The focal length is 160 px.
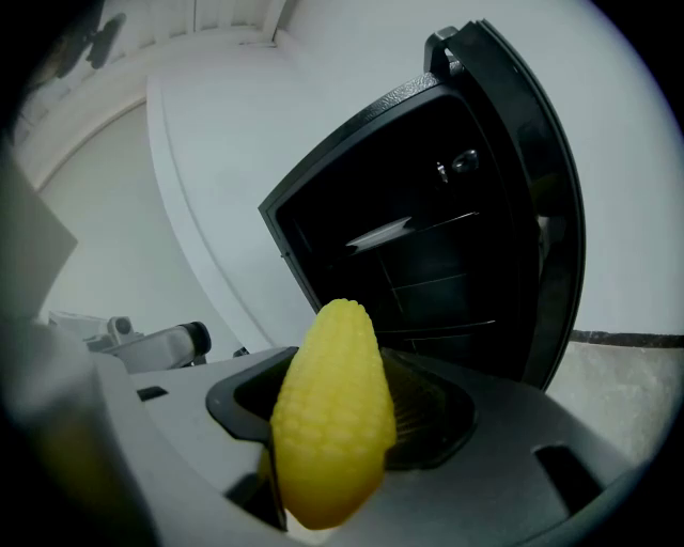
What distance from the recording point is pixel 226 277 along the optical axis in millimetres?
574

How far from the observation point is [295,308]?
710 mm

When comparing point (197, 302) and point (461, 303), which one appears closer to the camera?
point (461, 303)

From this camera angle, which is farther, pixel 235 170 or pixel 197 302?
pixel 197 302

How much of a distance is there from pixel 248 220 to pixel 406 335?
2.640 ft

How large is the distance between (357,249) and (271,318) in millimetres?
512

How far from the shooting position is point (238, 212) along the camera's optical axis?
23.31 inches

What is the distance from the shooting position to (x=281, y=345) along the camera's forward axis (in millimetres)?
677

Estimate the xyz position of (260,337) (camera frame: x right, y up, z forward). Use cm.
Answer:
(-35.9, -29.4, 63.5)

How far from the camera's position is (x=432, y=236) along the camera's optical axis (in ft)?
1.449

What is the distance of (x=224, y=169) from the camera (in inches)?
21.64

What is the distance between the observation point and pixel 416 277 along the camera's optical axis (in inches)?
20.44

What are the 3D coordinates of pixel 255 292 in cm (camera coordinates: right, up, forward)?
(-36.4, -9.4, 63.1)

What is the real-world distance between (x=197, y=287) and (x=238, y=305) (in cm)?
36.7

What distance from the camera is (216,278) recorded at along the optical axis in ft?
1.821

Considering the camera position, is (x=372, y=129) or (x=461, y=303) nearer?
(x=372, y=129)

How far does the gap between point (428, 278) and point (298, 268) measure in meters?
0.418
